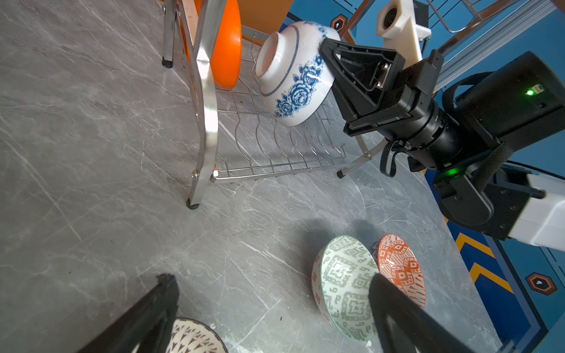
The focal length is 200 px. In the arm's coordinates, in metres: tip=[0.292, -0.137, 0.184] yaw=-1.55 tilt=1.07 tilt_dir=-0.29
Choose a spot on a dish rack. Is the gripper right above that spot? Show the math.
Dish rack: pixel (204, 101)
Spot straight below the gripper: (197, 293)
Error right in the picture ≈ -0.047 m (measured in the arm's xy plane; from this camera angle, the point appears right of the landing spot)
Error up in the picture ≈ 0.117 m
Picture right, in the arm's axes = (cos(yaw), sin(yaw)) = (cos(-1.55), sin(-1.55)) = (0.021, -1.000)
Picture up, in the arm's axes = (-sin(yaw), cos(yaw)) = (1.000, 0.021)
Move = error right × picture right + error up × picture up = -0.047 × (0.021, -1.000) + 0.117 × (1.000, 0.021) = (0.116, 0.049) m
New position = tip + move = (0.292, -0.137) + (0.116, 0.049) = (0.408, -0.088) m
Length of the move = √(0.116² + 0.049²) = 0.126 m
Lined up (within 0.02 m)? 0.126 ≥ 0.02, so no
